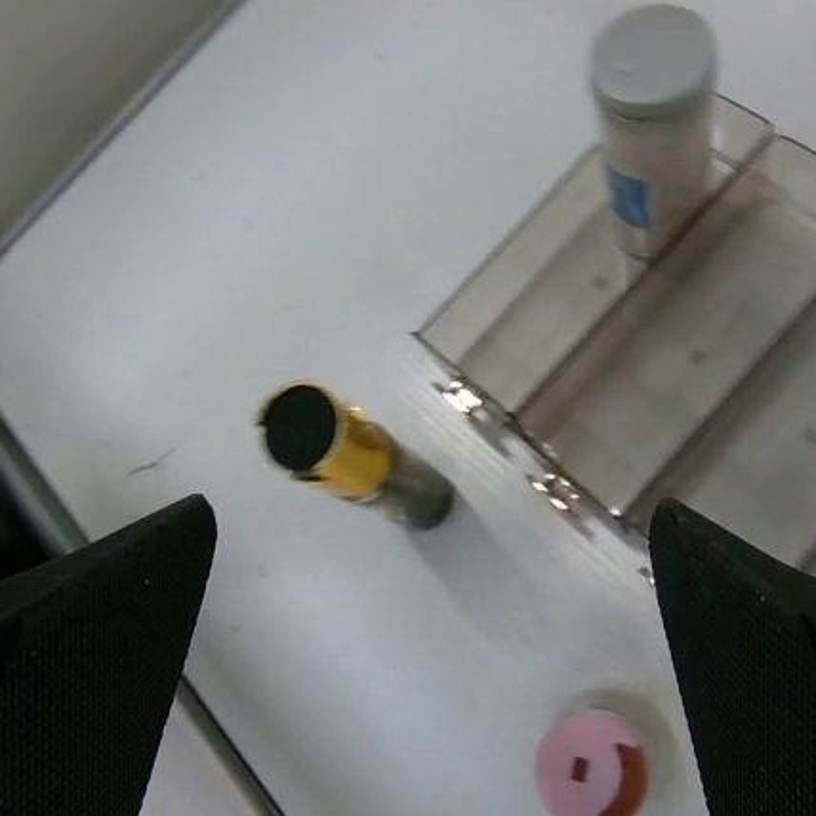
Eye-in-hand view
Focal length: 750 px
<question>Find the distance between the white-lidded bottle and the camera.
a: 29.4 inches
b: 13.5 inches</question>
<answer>b</answer>
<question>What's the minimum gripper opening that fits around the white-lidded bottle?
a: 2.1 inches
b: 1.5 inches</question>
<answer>a</answer>
